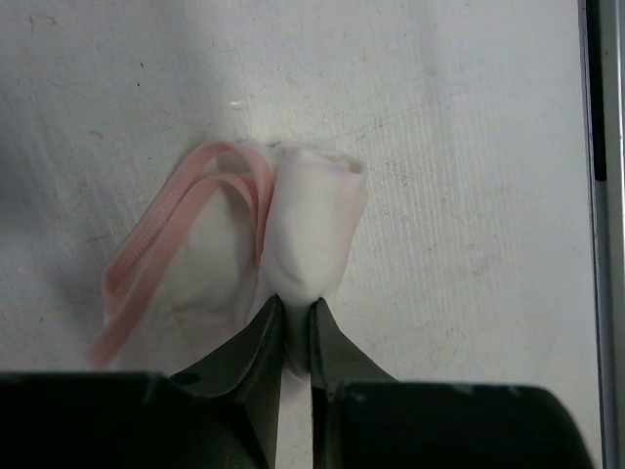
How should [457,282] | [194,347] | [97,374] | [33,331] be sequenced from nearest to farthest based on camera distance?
[97,374] < [33,331] < [194,347] < [457,282]

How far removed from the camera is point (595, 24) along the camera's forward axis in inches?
8.93

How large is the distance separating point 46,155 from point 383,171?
0.430 feet

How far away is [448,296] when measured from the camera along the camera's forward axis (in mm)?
208

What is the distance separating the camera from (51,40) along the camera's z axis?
0.388ft

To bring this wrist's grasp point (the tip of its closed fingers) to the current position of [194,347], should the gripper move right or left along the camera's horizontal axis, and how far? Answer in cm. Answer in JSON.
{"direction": "left", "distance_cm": 4.1}

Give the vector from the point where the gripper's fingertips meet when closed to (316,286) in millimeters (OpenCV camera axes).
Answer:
(7, 0, -12)

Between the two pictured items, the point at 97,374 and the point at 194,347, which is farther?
the point at 194,347

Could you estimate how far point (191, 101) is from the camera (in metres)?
0.138

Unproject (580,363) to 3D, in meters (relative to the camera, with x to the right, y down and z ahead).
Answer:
(0.196, 0.091, 0.276)

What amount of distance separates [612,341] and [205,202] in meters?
0.325

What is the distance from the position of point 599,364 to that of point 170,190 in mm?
331

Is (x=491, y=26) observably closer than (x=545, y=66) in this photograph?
Yes

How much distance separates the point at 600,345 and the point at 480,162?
19.4 centimetres

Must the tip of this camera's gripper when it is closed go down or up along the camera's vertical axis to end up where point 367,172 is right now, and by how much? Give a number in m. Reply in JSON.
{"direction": "up", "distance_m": 0.047}

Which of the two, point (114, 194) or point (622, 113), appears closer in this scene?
point (114, 194)

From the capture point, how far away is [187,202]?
0.135 meters

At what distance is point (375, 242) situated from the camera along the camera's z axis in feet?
0.597

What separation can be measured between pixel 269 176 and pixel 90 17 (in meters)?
0.076

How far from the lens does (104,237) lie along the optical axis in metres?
0.133

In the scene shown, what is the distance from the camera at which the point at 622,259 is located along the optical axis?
0.885 ft

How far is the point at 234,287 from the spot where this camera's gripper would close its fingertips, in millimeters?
25

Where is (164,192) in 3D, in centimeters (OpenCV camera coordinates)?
(-5.2, -1.6, 13.5)

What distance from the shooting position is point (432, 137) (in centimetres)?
18.7

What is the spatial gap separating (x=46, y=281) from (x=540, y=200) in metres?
0.251

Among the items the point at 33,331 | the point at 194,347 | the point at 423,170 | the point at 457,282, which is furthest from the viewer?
the point at 457,282

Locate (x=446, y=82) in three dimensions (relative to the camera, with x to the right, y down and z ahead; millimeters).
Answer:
(66, -76, 185)
